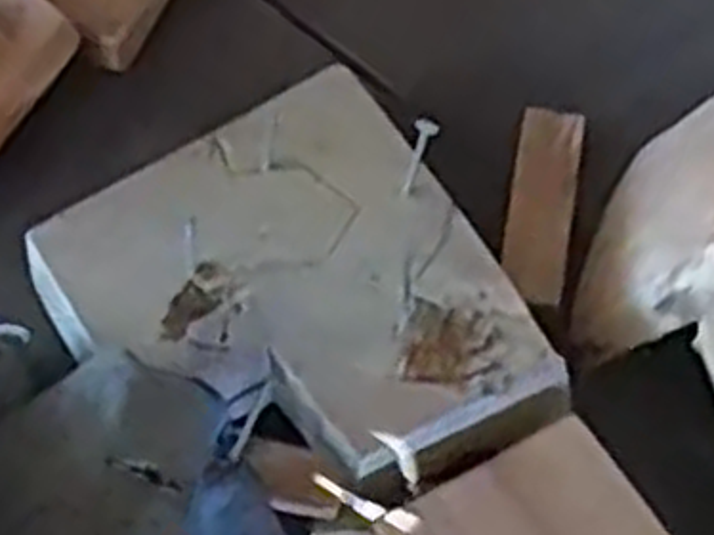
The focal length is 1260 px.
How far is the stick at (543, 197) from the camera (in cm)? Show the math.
Edges: (557, 111), (530, 306)
True span ≈ 5.6 cm
Span in pixels = √((557 - 530)² + (306 - 111)²) = 197 px
Depth = focal length × true span / span in pixels = 1260 × 5.6 / 197 = 35.8 cm
